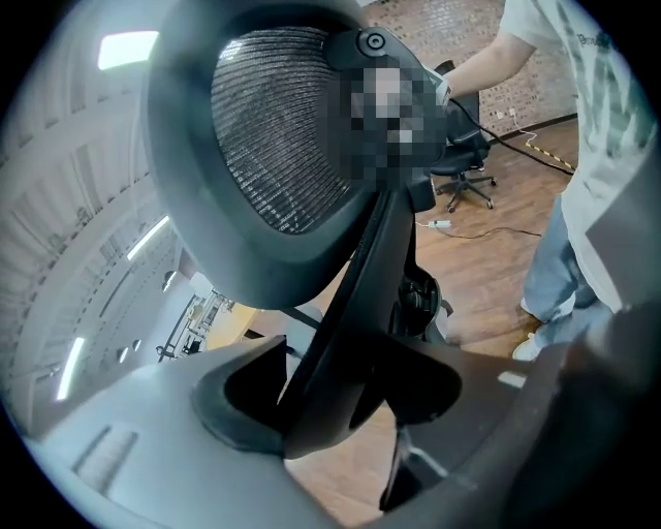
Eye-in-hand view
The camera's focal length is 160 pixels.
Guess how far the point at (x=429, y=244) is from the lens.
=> 51 inches.
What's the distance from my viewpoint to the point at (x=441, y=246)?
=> 46 inches.
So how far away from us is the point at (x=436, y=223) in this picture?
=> 51 inches.
